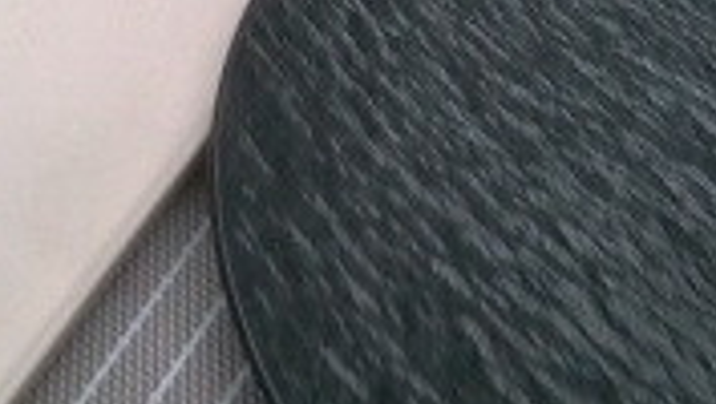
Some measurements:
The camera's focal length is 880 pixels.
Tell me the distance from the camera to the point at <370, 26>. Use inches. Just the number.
7.8

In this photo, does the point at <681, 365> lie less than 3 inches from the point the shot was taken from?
no

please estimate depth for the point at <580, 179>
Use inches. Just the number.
7.4

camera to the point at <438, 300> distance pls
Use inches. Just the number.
6.8

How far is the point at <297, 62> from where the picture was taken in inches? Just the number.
7.5

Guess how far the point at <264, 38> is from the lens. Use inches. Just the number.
7.5

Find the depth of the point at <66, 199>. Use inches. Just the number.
7.8

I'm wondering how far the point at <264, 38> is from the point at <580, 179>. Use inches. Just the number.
2.9

